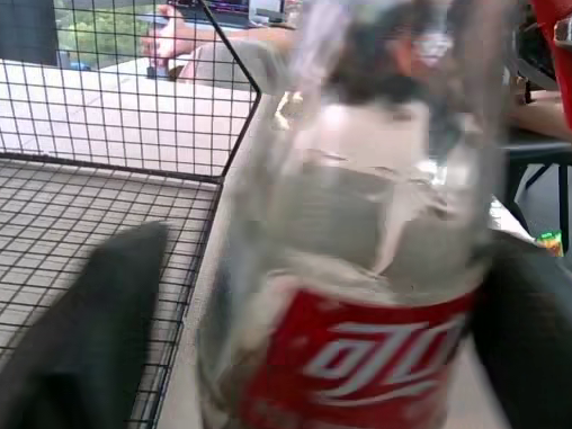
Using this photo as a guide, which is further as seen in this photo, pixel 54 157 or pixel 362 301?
pixel 54 157

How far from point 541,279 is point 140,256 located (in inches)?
2.64

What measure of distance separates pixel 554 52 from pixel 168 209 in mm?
228

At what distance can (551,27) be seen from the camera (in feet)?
0.341

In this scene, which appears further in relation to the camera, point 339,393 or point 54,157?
point 54,157

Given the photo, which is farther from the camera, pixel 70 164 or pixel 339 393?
pixel 70 164

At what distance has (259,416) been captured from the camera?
0.075 metres

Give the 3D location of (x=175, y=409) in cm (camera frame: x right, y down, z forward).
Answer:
(-3.9, 6.9, 15.7)

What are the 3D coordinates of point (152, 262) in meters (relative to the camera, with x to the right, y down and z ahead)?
(-0.024, 0.009, 0.079)

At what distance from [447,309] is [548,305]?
0.015 meters

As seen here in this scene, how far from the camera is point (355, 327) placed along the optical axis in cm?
6.7

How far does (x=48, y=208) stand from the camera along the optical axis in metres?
0.264

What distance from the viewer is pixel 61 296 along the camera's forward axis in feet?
0.216

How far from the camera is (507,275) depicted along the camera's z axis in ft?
0.252

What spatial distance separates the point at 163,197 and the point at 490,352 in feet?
0.818

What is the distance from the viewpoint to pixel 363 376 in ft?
0.227

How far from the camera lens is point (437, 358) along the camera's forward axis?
73 millimetres

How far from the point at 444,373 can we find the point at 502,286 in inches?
0.70

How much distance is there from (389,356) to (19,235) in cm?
23.3

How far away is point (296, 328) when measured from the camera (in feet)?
0.225

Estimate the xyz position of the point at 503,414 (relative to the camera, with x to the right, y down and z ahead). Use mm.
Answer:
(35, 33, 74)
